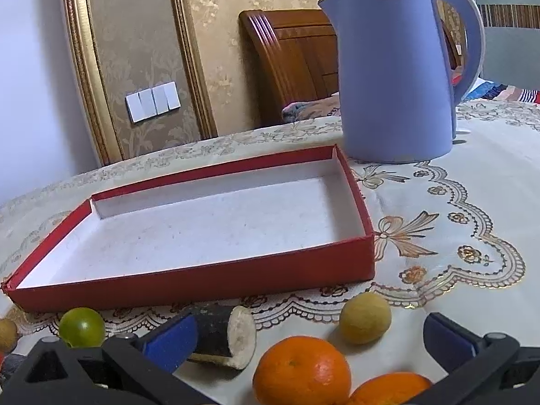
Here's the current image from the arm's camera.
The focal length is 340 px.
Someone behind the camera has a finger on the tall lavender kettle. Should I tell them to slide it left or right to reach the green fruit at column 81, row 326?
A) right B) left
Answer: B)
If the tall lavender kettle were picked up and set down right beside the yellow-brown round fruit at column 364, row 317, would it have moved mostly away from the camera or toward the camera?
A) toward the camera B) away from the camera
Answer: A)
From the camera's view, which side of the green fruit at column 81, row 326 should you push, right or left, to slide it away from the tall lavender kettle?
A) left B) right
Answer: B)
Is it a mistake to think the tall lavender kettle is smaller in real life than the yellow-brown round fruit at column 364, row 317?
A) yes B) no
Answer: A)
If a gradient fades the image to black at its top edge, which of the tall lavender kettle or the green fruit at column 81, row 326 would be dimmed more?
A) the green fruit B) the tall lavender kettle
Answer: B)
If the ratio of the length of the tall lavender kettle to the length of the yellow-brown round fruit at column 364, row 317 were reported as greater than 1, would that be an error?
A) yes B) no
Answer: B)
